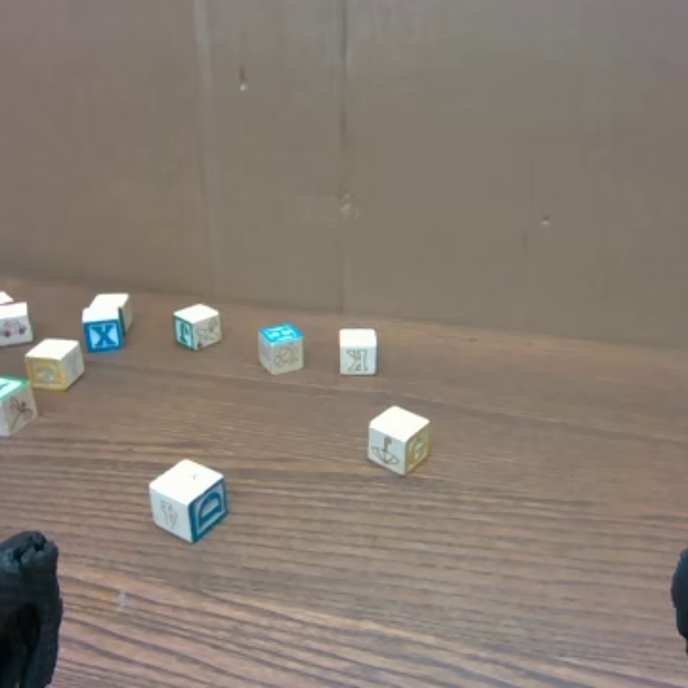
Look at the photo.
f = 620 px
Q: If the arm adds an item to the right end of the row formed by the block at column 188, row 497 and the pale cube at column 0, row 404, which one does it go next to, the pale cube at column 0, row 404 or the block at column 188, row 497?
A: the block
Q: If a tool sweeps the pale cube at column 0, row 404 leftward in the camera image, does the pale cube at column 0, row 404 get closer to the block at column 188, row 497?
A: no
